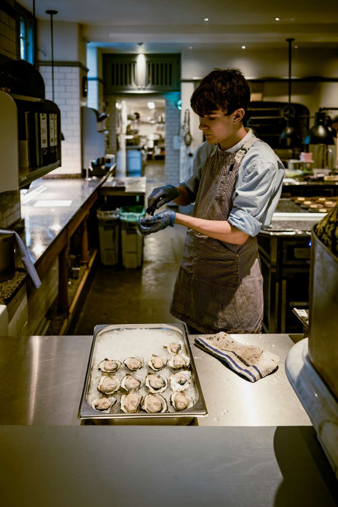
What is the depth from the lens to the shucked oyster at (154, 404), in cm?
119.7
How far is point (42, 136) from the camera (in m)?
3.33
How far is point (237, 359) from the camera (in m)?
1.53
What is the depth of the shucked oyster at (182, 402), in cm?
120.6
